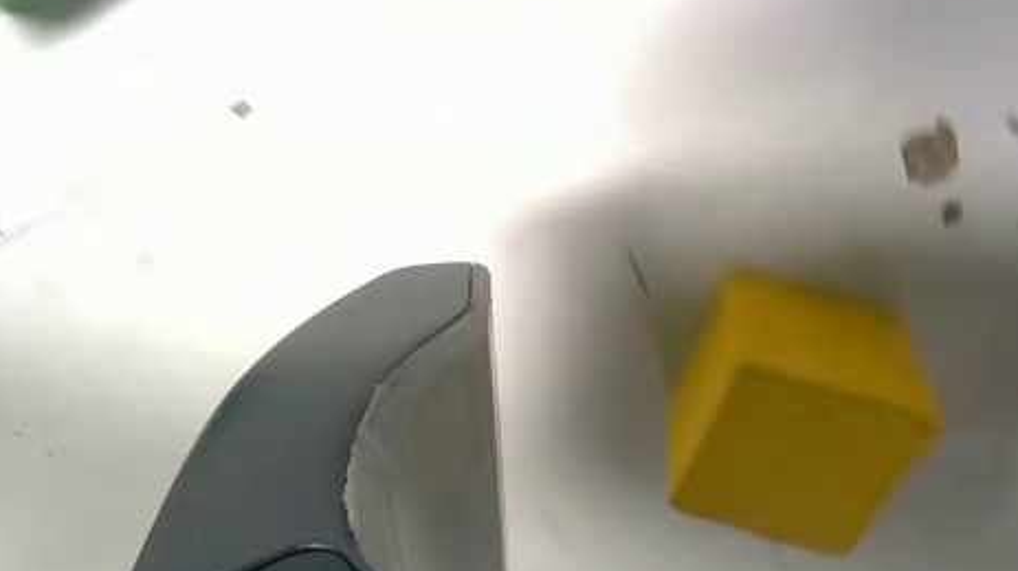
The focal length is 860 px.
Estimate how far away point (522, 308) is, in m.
0.209
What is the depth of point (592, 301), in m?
0.204
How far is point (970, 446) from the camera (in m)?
0.207
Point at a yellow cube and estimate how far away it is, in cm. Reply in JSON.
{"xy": [803, 411], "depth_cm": 16.3}
